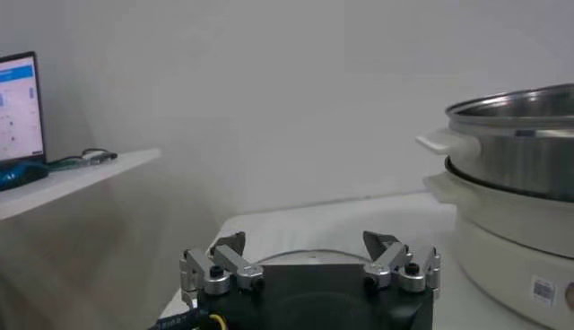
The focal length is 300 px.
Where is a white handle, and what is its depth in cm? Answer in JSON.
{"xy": [445, 143], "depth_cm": 31.8}
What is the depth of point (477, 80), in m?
0.63
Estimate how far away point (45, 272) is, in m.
0.84
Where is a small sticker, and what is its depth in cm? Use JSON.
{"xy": [543, 290], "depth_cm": 27.8}
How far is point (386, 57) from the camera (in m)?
0.63
